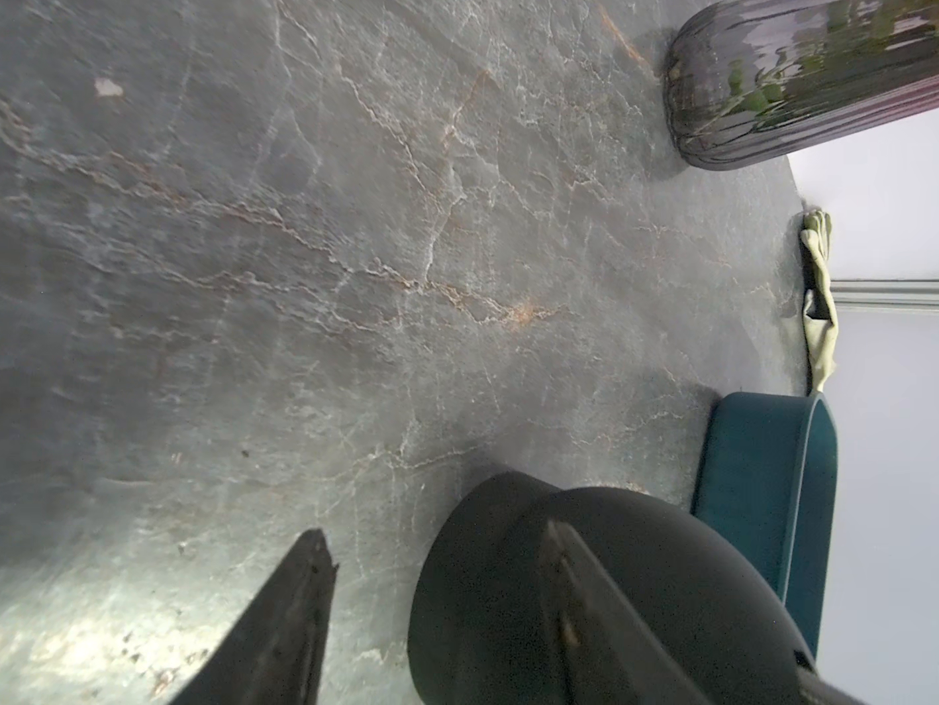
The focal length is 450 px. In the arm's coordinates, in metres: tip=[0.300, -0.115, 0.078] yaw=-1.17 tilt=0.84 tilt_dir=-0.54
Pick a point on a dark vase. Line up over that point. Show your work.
Dark vase: pixel (840, 52)
Spot straight below the gripper: (295, 470)
Error right in the picture ~ 0.272 m
Error up in the picture ~ 0.177 m
Picture right, in the arm's axes = (cos(yaw), sin(yaw)) = (cos(-1.17), sin(-1.17)) = (0.390, -0.921)
Picture up, in the arm's axes = (-sin(yaw), cos(yaw)) = (0.921, 0.390)
Move = error right * picture right + error up * picture up = 0.272 * (0.390, -0.921) + 0.177 * (0.921, 0.390) = (0.269, -0.181) m
New position = tip + move = (0.300, -0.115) + (0.269, -0.181) = (0.569, -0.296) m
Length of the move = sqrt(0.269**2 + (-0.181)**2) = 0.324 m
Lined up before moving (within 0.02 m)? 0.324 >= 0.02, so no
